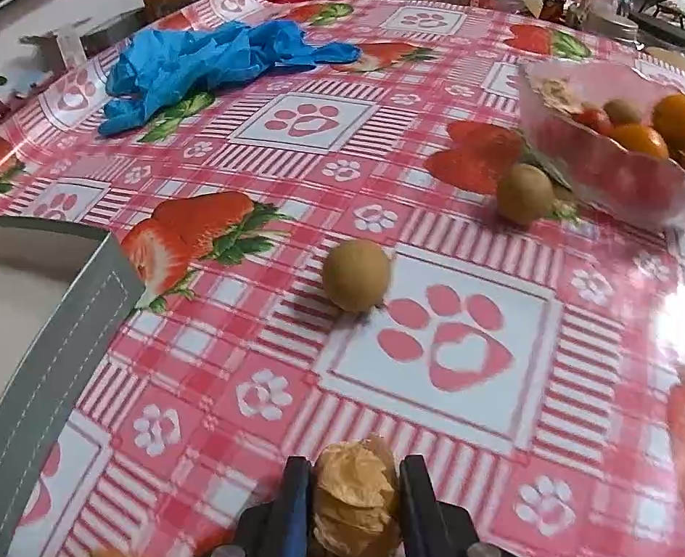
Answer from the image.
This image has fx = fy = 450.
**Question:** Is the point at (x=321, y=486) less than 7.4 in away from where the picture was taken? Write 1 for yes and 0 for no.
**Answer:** 1

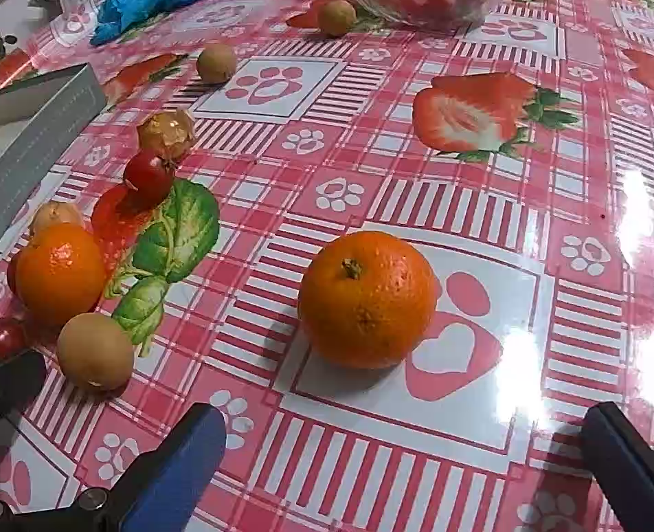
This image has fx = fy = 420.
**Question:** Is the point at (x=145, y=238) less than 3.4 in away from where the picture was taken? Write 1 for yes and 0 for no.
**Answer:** 0

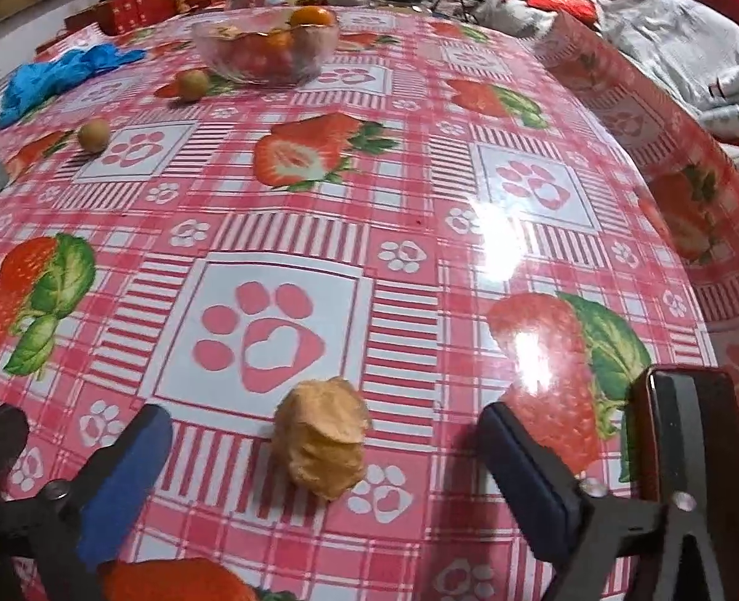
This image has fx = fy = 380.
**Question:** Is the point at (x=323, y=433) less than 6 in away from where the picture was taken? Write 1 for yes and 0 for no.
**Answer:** 1

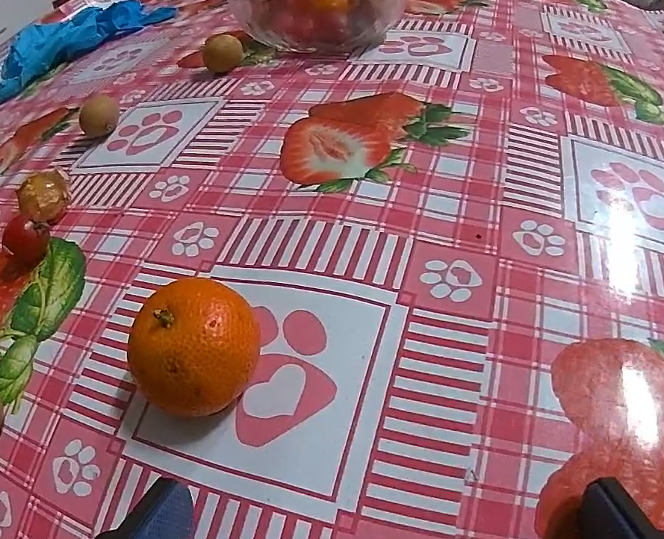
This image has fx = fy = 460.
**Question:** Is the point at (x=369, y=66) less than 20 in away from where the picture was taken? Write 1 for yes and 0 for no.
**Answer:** 1

